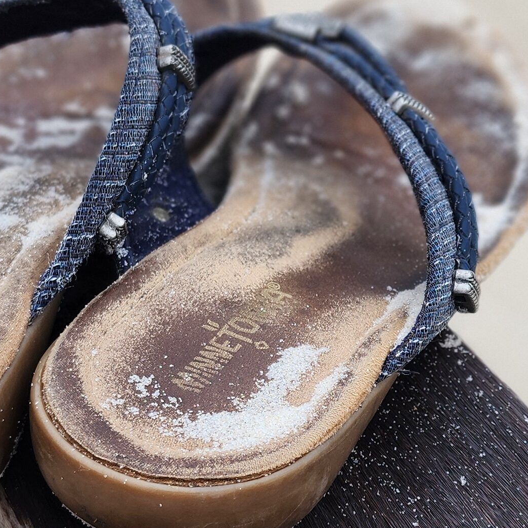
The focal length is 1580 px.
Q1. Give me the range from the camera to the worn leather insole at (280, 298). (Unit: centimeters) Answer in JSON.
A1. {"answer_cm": 43.6}

